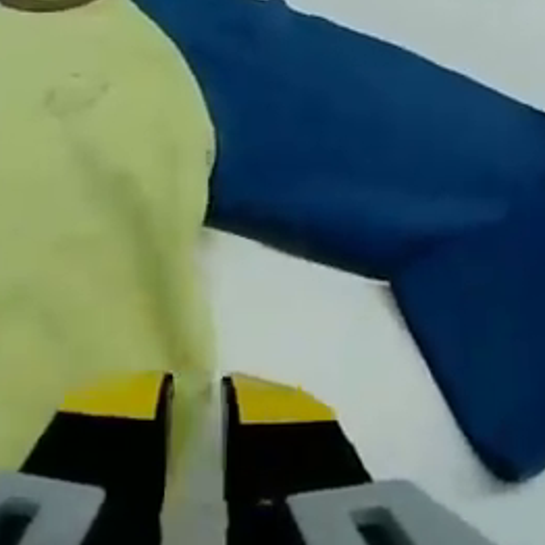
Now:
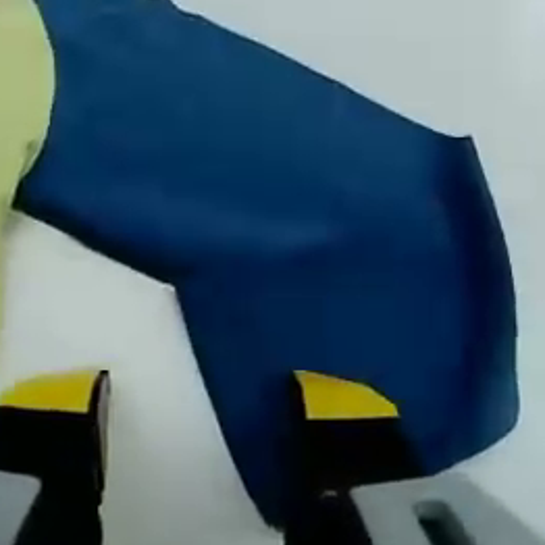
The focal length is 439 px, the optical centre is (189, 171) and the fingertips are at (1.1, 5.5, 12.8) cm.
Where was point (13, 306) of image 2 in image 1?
[222, 324]
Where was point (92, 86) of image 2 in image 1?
[239, 89]
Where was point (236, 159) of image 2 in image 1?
[402, 152]
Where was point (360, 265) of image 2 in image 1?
[527, 239]
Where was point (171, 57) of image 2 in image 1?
[304, 56]
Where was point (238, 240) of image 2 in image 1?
[431, 228]
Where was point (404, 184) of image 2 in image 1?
[538, 163]
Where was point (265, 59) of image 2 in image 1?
[391, 54]
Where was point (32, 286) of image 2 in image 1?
[238, 300]
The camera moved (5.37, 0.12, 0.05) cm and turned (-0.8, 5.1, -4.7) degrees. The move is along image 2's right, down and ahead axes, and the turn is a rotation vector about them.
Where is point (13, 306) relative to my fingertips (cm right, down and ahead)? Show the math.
Same point in image 1: (222, 324)
Lens distortion: too large to triangulate
Depth: about 13.5 cm
Right of the camera: about -5.9 cm
Down from the camera: about 4.6 cm
From the fingertips = (right, down, depth) - fingertips = (-5.9, 4.6, 13.5) - (1.1, 5.5, 12.8) = (-7.0, -0.9, 0.7) cm
If I closed now, would that point be between the fingertips? no
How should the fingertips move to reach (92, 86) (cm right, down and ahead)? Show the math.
Same point in image 1: (239, 89)
Lens distortion: small
With the camera's turn undone = (239, 89) rotated by (0.8, -5.1, 4.7) degrees = (207, 86)
Disparity in x = 207 - 92 = 115 px
Pixels from centre = 207 - 189 = 18 px
Depth = (focal length * move right - pixels from centre * move ahead) / disparity = (439 * 5.37 - 18 * 0.05) / 115 = (2357.43 - 0.9) / 115 = 2356.53 / 115 = 20.5 cm
Right of the camera = (x - centre x) * depth / focal length = (92 - 189) * 20.5 / 439 = -4.5 cm
Down from the camera = (y - centre y) * depth / focal length = (86 - 171) * 20.5 / 439 = -4.0 cm
From the fingertips = (right, down, depth) - fingertips = (-4.5, -4.0, 20.5) - (1.1, 5.5, 12.8) = (-5.6, -9.5, 7.7) cm
If I closed now, would that point be between the fingertips? no
